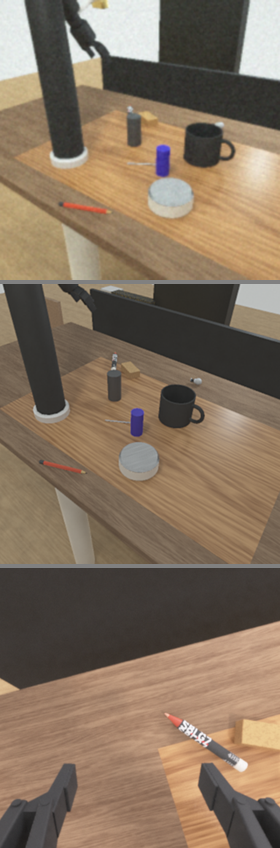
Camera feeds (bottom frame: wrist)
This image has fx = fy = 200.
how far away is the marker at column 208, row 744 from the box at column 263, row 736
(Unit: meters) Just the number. 0.075
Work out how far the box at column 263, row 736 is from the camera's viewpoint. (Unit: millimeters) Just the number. 301
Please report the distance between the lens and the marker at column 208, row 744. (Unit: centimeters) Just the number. 30.5
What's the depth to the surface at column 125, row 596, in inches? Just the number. 15.5
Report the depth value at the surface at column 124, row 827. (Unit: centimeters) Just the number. 29.0
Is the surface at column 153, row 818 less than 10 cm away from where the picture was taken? no
